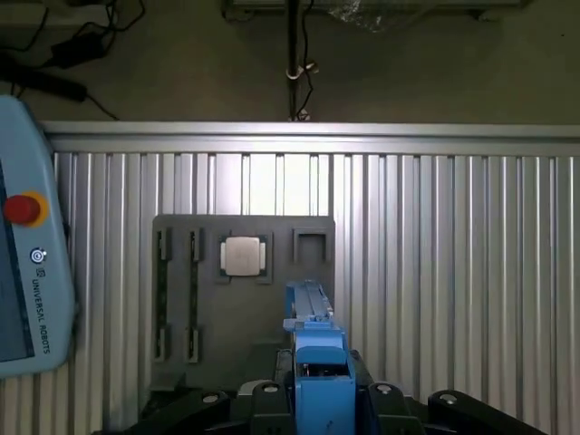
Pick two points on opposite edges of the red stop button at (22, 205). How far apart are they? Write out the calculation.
True span ≈ 2.9 cm
Edges: (22, 195), (22, 224)
Apparent span = 224 − 195 = 29 px
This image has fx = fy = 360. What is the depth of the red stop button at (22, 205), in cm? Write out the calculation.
Depth = focal length × true span ÷ apparent span = 360 × 2.9 ÷ 29 = 36.0 cm
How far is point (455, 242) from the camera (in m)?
0.409
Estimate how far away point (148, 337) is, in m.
0.401
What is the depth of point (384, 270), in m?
0.408
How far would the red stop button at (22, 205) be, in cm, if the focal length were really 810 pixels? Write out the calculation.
Depth = focal length × true span ÷ apparent span = 810 × 2.9 ÷ 29 = 81.0 cm
